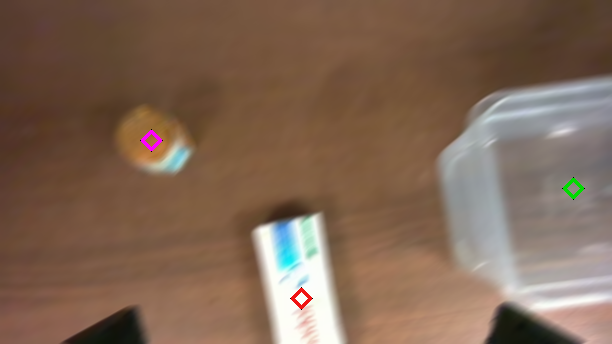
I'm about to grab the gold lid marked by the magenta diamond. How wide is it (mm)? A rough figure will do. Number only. 39
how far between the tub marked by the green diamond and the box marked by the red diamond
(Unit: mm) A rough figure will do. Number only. 256
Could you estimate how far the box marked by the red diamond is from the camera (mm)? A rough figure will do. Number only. 269
